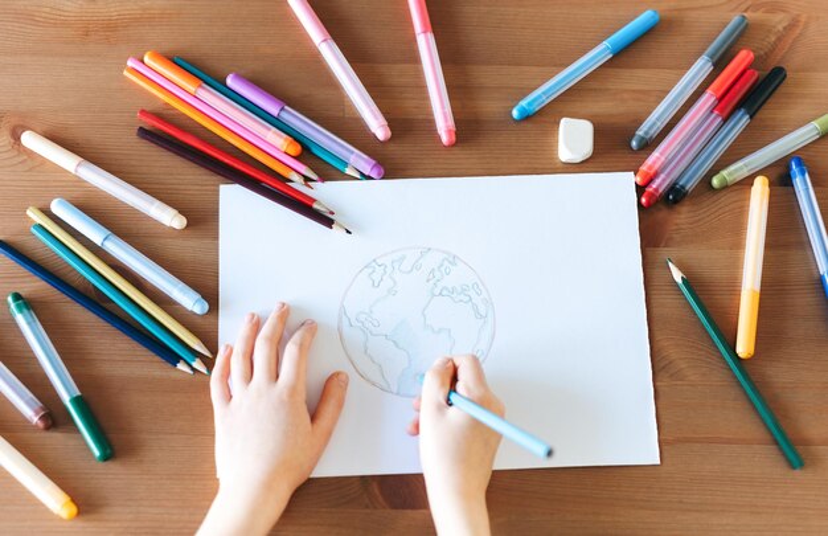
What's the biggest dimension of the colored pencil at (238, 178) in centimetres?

Probably 16.9cm.

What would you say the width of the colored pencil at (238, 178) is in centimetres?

My estimate is 0.7cm.

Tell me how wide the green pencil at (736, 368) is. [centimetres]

0.8cm wide.

